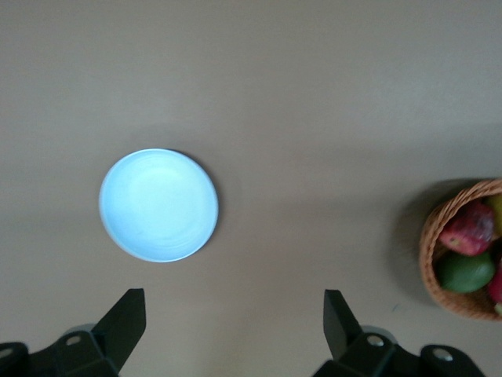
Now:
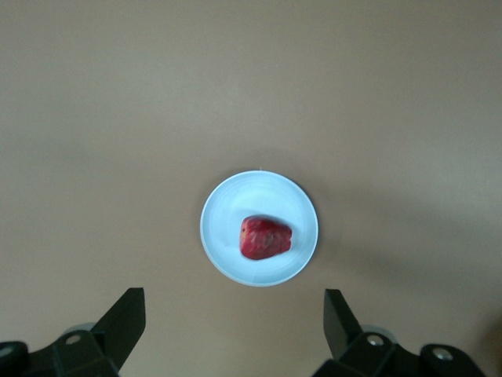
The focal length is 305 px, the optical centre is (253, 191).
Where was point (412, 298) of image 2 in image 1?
[326, 224]
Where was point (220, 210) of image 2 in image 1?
[120, 201]
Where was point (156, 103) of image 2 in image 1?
[22, 118]
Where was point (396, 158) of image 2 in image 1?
[264, 98]
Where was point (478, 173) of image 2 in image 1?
[340, 88]
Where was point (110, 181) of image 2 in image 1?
[8, 210]
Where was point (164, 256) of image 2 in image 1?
[87, 264]
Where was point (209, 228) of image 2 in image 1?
[117, 222]
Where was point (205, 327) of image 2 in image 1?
[151, 317]
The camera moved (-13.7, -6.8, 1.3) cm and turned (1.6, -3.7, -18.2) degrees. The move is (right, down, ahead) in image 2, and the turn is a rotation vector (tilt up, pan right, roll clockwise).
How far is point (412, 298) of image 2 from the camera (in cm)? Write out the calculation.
Same point in image 1: (326, 224)
Lens distortion: small
Without the rotation = (326, 224) rotated by (-1.6, 3.7, 18.2) degrees = (331, 258)
Disparity in x = 331 - 412 = -81 px
Pixels from centre = 331 - 253 = 78 px
Depth = (focal length × move right - pixels from centre × move ahead) / disparity = (305 × (-13.7) - 78 × 1.3) / (-81) = (-4178.5 - 101.4) / (-81) = -4279.9 / (-81) = 52.8 cm
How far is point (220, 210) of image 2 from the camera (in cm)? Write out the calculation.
Same point in image 1: (120, 201)
Lens distortion: small
Without the rotation = (120, 201) rotated by (-1.6, 3.7, 18.2) degrees = (145, 171)
Disparity in x = 145 - 220 = -75 px
Pixels from centre = 145 - 253 = -108 px
Depth = (focal length × move right - pixels from centre × move ahead) / disparity = (305 × (-13.7) - (-108) × 1.3) / (-75) = (-4178.5 - (-140.4)) / (-75) = -4038.1 / (-75) = 53.8 cm
